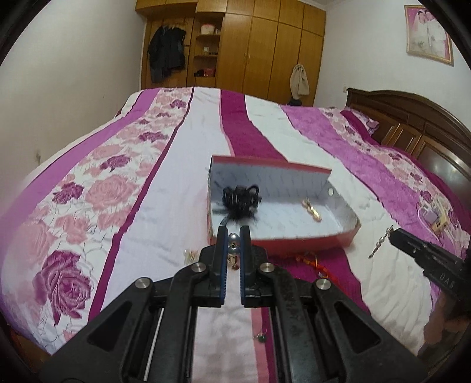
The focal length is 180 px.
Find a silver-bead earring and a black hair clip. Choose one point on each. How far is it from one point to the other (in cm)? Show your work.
Silver-bead earring: pixel (233, 244), depth: about 11.4 cm
Black hair clip: pixel (240, 202), depth: about 30.9 cm
Gap in the image plane: about 1.8 cm
Depth gap = 30.9 - 11.4 = 19.5 cm
Total distance = sqrt(gap in the image plane^2 + depth gap^2) = sqrt(1.8^2 + 19.5^2) = 19.6 cm
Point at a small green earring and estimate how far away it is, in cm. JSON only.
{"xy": [260, 338], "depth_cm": 15.1}
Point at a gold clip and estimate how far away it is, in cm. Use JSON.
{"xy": [311, 209], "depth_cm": 35.0}
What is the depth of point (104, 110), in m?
1.692
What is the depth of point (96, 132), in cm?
60.9
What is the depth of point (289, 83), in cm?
228.5
